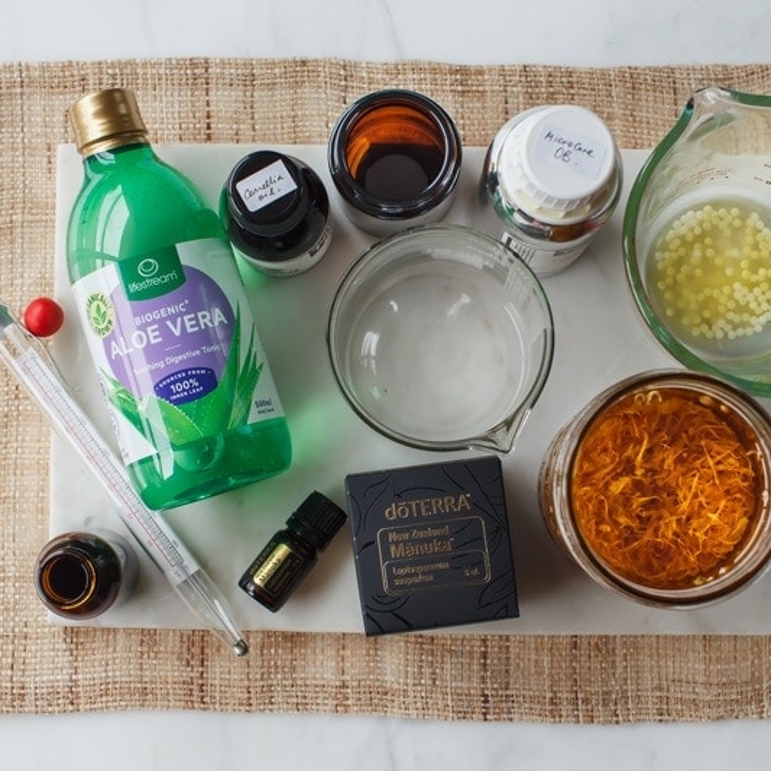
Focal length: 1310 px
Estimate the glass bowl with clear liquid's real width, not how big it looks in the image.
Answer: 10.1 cm.
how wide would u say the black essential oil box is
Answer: 6.9 cm.
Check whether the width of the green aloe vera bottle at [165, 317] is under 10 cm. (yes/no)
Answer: Yes.
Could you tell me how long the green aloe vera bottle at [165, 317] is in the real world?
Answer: 17.6 cm.
